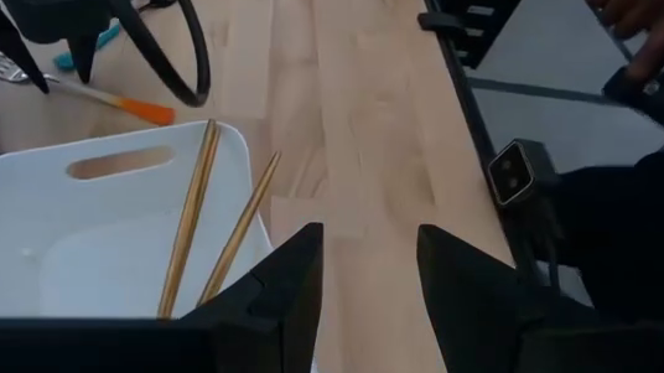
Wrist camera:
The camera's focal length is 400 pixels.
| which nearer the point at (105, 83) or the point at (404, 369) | The point at (404, 369). |
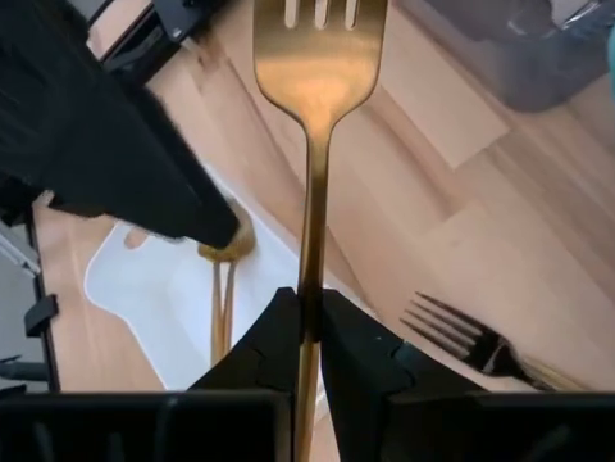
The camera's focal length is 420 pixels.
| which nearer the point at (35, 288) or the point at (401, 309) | The point at (401, 309). |
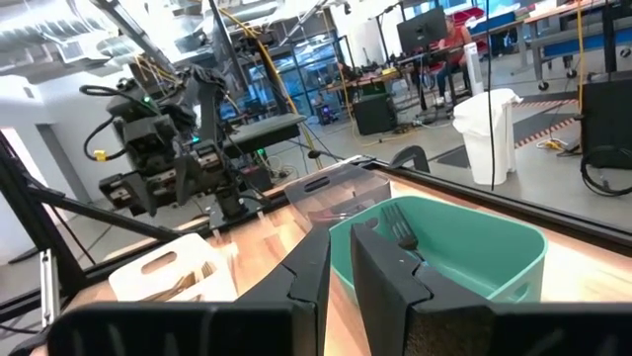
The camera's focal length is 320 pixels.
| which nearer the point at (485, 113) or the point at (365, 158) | The point at (365, 158). |
